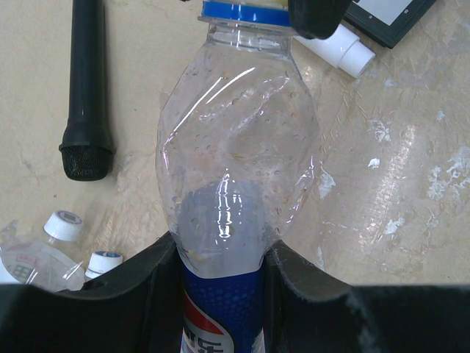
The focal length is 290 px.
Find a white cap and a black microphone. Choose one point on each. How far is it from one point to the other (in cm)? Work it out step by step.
White cap: pixel (64, 224), depth ≈ 26.7 cm
Black microphone: pixel (85, 147), depth ≈ 27.8 cm
Offset in the image plane ≈ 7.5 cm
Depth offset = 27.8 − 26.7 = 1.1 cm
Distance = √(offset in the image plane² + depth offset²) = √(7.5² + 1.1²) = 7.6 cm
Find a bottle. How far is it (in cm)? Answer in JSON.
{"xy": [239, 128], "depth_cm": 8.3}
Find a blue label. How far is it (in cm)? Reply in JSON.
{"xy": [222, 307], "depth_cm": 9.7}
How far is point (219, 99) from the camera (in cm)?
8.1
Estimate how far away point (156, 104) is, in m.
0.314
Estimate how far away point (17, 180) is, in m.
0.343
